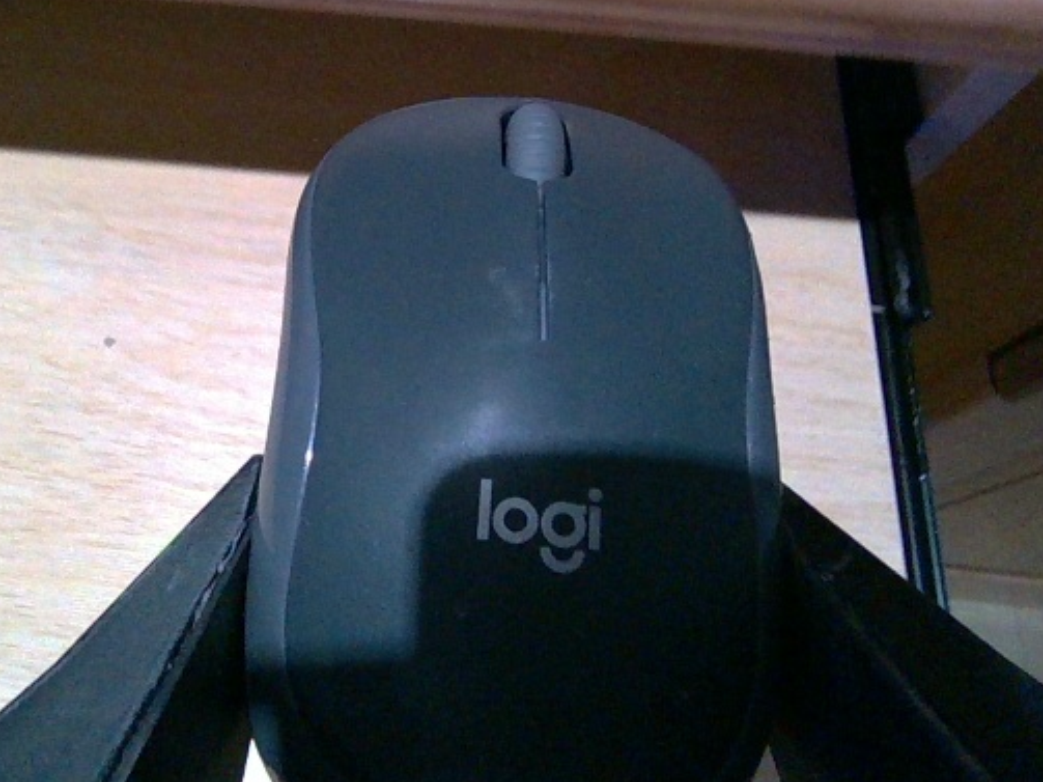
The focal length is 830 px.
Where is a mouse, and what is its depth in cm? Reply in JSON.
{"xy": [513, 567], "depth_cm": 7.5}
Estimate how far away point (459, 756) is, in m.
0.071
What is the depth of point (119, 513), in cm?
17.1
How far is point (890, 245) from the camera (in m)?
0.192
